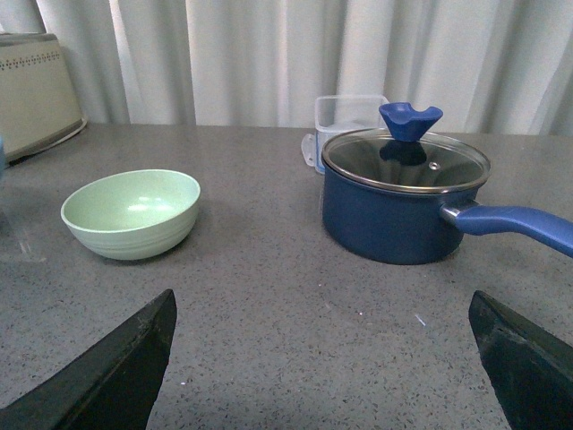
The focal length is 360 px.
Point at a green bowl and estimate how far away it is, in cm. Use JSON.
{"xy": [130, 215], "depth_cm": 42.2}
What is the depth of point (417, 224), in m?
0.327
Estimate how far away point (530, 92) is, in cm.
70.2
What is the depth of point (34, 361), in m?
0.264
